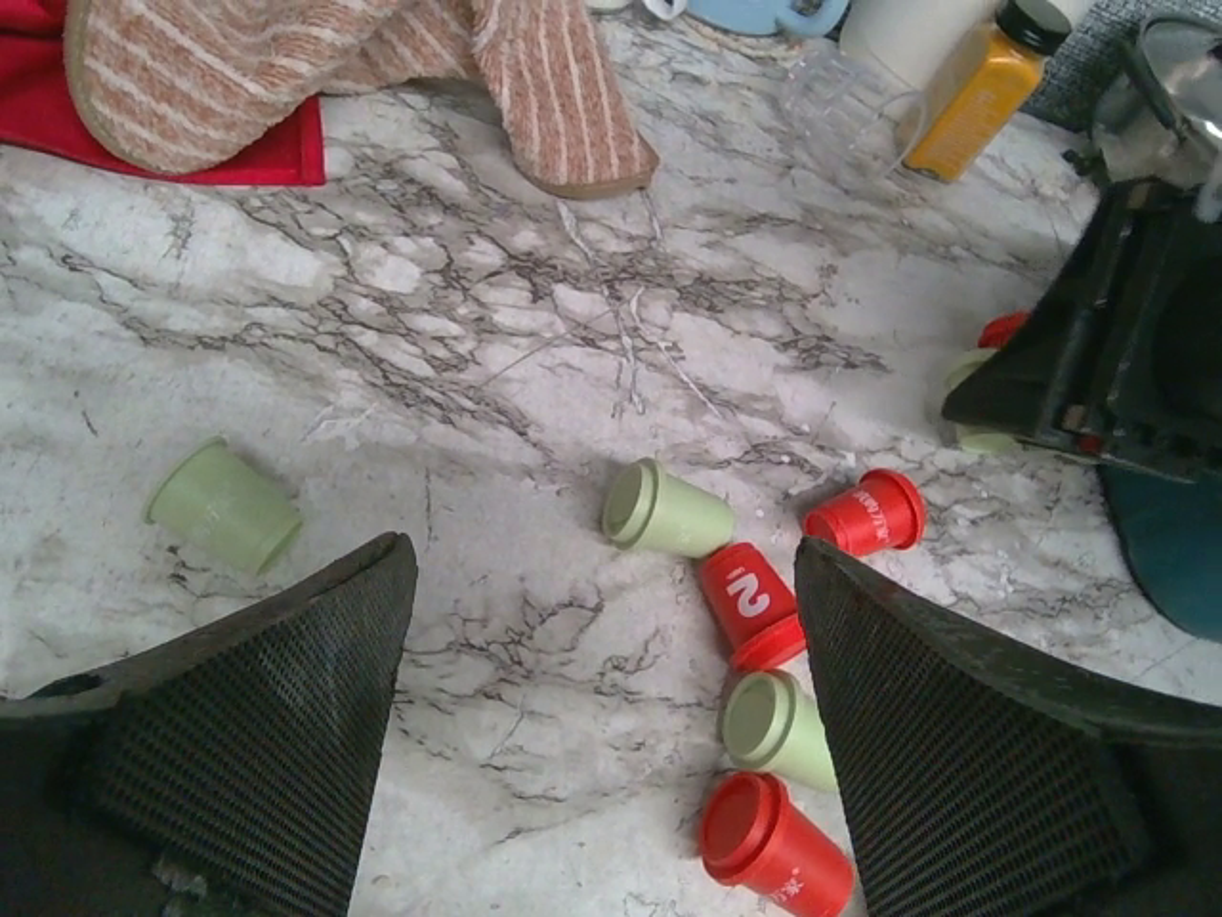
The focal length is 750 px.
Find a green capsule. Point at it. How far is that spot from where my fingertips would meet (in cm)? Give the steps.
Where the fingertips would meet: at (578, 551), depth ≈ 15.0 cm
Green capsule: at (667, 509), depth ≈ 26.7 cm
Ahead = object depth - fingertip depth = 26.7 - 15.0 = 11.7 cm
Right of the fingertips ≈ 2.7 cm
Down from the fingertips ≈ -0.1 cm
Straight-line distance = √(ahead² + right² + down²) = √(11.7² + 2.7² + (-0.1)²) = 12.0 cm
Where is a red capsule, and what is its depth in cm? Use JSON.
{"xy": [751, 600], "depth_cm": 26.6}
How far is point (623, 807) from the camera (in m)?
0.244
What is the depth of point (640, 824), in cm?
24.3
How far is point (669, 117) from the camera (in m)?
0.442
